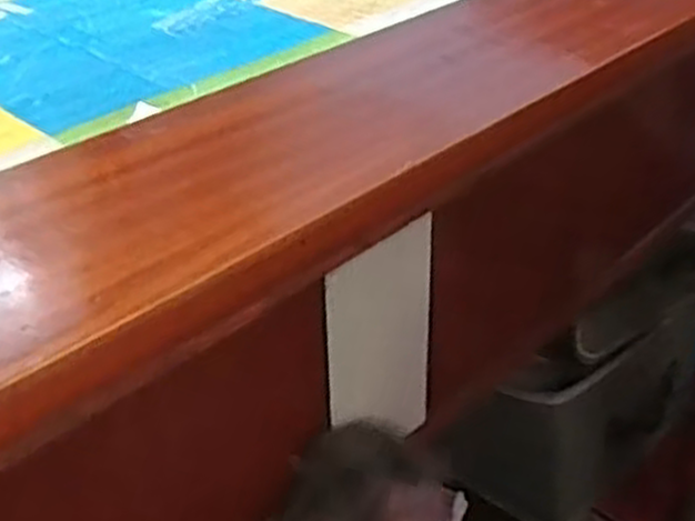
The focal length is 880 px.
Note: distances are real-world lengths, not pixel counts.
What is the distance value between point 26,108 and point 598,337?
1.592ft

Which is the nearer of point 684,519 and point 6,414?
point 6,414

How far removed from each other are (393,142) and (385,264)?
0.07 m

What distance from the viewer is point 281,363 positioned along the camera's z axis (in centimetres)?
40.6

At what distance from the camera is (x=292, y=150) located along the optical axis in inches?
15.55

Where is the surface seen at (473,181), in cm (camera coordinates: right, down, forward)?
(6.4, -4.0, 44.4)

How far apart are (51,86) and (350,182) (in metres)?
0.22

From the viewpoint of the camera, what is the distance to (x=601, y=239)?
0.61 meters

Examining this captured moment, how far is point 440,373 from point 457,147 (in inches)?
6.66

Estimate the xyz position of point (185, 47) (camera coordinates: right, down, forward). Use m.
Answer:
(-0.102, -0.135, 0.551)

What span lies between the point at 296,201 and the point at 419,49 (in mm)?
169

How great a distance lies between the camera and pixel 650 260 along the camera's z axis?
71.4cm

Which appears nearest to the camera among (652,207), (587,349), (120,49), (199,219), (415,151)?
(199,219)

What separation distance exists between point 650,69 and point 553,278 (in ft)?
0.49

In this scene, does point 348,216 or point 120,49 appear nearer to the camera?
point 348,216

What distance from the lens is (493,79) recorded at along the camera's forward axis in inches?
17.86

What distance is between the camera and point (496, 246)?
1.656ft

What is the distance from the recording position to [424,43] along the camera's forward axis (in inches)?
19.51

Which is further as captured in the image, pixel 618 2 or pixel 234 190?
pixel 618 2

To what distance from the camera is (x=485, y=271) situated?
510 mm

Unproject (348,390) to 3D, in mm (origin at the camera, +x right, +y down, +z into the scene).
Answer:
(0, 67, 464)

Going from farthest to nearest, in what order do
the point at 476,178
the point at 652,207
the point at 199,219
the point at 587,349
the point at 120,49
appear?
the point at 587,349
the point at 652,207
the point at 120,49
the point at 476,178
the point at 199,219

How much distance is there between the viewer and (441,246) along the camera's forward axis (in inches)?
18.56
